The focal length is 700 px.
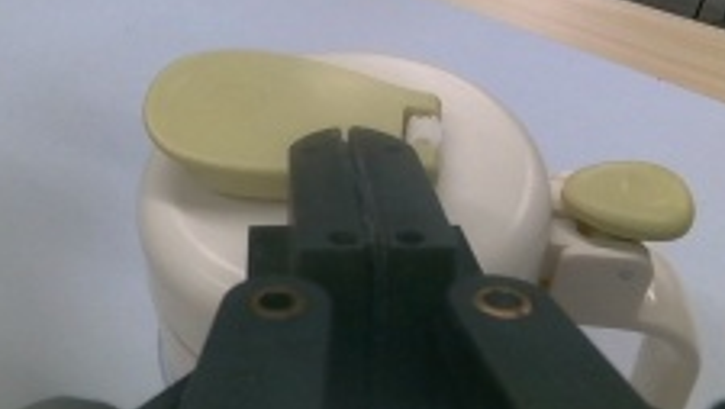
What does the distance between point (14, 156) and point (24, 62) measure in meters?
0.08

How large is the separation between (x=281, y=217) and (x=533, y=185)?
0.168 feet

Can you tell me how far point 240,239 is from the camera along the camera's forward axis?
9.6cm

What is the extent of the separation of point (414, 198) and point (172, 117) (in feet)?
0.13

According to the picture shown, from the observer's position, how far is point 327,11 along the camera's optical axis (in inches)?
15.50

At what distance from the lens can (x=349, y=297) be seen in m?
0.08

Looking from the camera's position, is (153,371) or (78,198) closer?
(153,371)

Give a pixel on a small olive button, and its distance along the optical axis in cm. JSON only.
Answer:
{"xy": [623, 201], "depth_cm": 12.8}

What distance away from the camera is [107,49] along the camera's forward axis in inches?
14.45

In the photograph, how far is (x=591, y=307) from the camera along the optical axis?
0.446ft

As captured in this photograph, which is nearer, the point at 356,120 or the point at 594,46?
the point at 356,120

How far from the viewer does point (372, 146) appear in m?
0.10

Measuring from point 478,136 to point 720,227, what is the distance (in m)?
0.19

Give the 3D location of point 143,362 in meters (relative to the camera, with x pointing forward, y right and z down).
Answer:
(0.231, -0.073, 0.052)

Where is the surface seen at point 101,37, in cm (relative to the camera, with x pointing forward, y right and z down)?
(37.6, -14.7, -9.5)

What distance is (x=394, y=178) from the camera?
3.58 inches

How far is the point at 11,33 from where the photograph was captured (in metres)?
0.38
